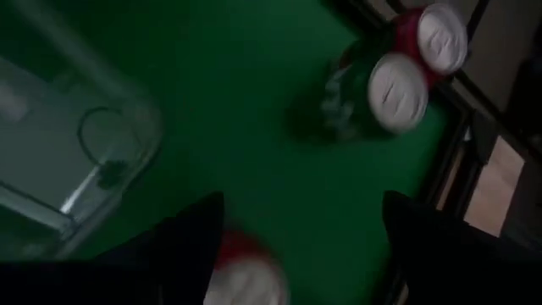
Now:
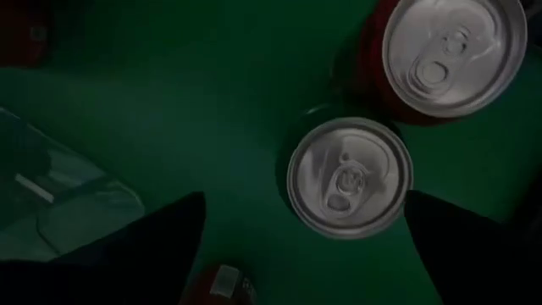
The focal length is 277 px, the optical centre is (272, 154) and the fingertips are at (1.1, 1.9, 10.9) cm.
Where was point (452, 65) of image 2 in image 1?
[443, 45]
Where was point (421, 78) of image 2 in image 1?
[432, 46]
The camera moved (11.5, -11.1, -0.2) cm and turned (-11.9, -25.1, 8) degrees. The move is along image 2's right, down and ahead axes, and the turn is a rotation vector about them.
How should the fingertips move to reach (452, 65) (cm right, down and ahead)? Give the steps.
In image 1: (443, 45)
Lens distortion: small
Corrected for the turn = (443, 45) rotated by (11.9, 25.1, -8) degrees = (719, -181)
Disparity in x = 719 - 452 = 267 px
Pixels from centre = 719 - 272 = 447 px
Depth = (focal length * move right - pixels from centre * move ahead) / disparity = (277 * 11.5 - 447 * (-0.2)) / 267 = (3185.5 - (-89.4)) / 267 = 3274.9 / 267 = 12.3 cm
Right of the camera = (x - centre x) * depth / focal length = (452 - 272) * 12.3 / 277 = 8.0 cm
Down from the camera = (y - centre y) * depth / focal length = (65 - 154) * 12.3 / 277 = -4.0 cm
Offset = (right, down, depth) - fingertips = (8.0, -4.0, 12.3) - (1.1, 1.9, 10.9) = (6.9, -5.9, 1.4) cm
If I closed now, would that point be between the fingertips? no
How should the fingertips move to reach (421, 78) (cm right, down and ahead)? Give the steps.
In image 1: (432, 46)
Lens distortion: small
Corrected for the turn = (432, 46) rotated by (11.9, 25.1, -8) degrees = (688, -167)
Disparity in x = 688 - 421 = 267 px
Pixels from centre = 688 - 272 = 416 px
Depth = (focal length * move right - pixels from centre * move ahead) / disparity = (277 * 11.5 - 416 * (-0.2)) / 267 = (3185.5 - (-83.2)) / 267 = 3268.7 / 267 = 12.2 cm
Right of the camera = (x - centre x) * depth / focal length = (421 - 272) * 12.2 / 277 = 6.6 cm
Down from the camera = (y - centre y) * depth / focal length = (78 - 154) * 12.2 / 277 = -3.3 cm
Offset = (right, down, depth) - fingertips = (6.6, -3.3, 12.2) - (1.1, 1.9, 10.9) = (5.5, -5.2, 1.3) cm
If I closed now, would that point be between the fingertips? no
